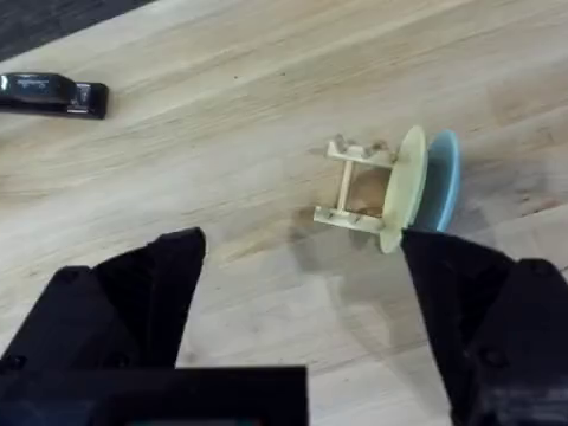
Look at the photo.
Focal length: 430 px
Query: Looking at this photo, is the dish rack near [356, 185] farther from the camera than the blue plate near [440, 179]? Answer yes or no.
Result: Yes
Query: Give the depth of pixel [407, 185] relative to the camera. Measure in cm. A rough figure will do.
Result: ~37 centimeters
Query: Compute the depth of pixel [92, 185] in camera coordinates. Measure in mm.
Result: ~502 millimeters
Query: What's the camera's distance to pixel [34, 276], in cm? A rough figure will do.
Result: ~51 centimeters
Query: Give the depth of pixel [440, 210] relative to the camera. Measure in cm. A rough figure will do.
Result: ~32 centimeters
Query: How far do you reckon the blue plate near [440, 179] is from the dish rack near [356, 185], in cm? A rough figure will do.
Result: ~12 centimeters
